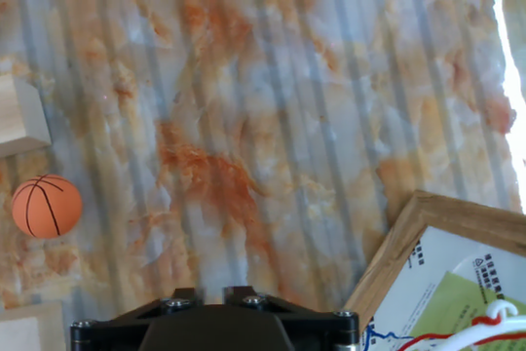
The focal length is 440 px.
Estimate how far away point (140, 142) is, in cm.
45.3
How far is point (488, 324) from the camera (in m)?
0.188
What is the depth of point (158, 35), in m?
0.458
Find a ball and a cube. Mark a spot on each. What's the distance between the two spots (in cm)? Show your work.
Ball: pixel (46, 204), depth ≈ 39.1 cm
Cube: pixel (1, 126), depth ≈ 39.2 cm
Difference in the image plane ≈ 8.0 cm
Depth difference = 39.2 − 39.1 = 0.1 cm
Straight-line distance = √(difference in the image plane² + depth difference²) = √(8.0² + 0.1²) = 8.0 cm
